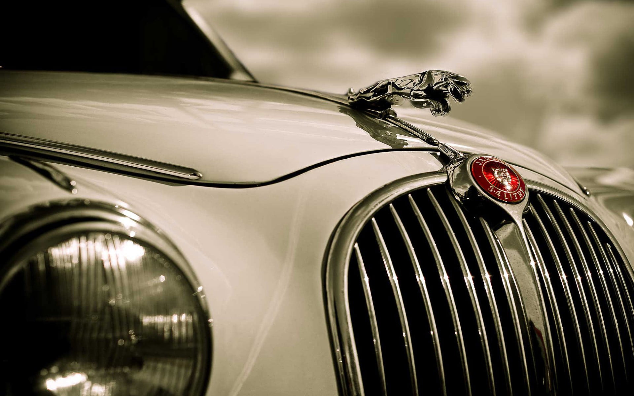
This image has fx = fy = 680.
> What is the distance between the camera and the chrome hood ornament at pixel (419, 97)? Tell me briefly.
Roughly 28.5 inches from the viewpoint.
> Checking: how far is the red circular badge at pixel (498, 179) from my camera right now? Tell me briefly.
Looks like 25.6 inches.
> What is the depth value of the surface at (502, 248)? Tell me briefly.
About 24.5 inches.
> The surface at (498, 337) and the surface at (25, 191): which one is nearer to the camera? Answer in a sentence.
The surface at (25, 191) is nearer the lens.
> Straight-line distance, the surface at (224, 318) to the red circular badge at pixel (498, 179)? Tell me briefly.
Close to 11.8 inches.
